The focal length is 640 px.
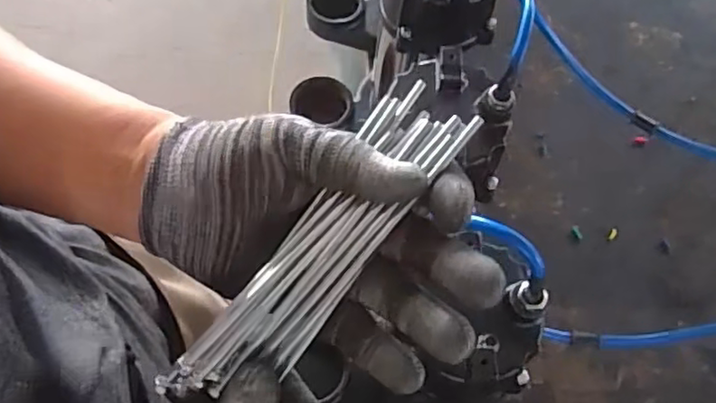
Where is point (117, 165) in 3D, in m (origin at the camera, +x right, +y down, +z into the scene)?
(-0.116, -0.017, 0.308)

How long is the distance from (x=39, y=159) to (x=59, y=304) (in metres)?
0.111

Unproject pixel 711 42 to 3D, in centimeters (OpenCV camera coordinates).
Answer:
(42.9, -19.2, 77.9)

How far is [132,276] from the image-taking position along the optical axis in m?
0.529

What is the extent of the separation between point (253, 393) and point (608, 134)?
57.4 centimetres

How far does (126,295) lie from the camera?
50.2cm

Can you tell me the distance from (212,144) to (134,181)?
52mm

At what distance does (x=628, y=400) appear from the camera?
597 mm

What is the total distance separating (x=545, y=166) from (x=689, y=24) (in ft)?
0.923

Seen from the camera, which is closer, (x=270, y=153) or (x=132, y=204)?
(x=270, y=153)

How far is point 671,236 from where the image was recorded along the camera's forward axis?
2.187 ft

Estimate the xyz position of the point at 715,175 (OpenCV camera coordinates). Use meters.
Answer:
(0.394, -0.028, 0.704)

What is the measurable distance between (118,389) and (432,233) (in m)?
0.223

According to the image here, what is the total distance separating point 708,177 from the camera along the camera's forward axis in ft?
2.306

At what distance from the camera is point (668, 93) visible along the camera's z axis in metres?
0.751

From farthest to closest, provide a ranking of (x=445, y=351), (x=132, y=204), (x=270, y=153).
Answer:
(x=132, y=204), (x=270, y=153), (x=445, y=351)

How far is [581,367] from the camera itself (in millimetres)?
611

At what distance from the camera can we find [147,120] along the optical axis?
31.8 cm

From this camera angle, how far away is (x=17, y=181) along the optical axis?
1.072ft

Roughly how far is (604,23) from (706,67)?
0.130 m

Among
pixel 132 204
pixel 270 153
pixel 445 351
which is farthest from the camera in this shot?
pixel 132 204

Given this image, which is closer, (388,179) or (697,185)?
(388,179)
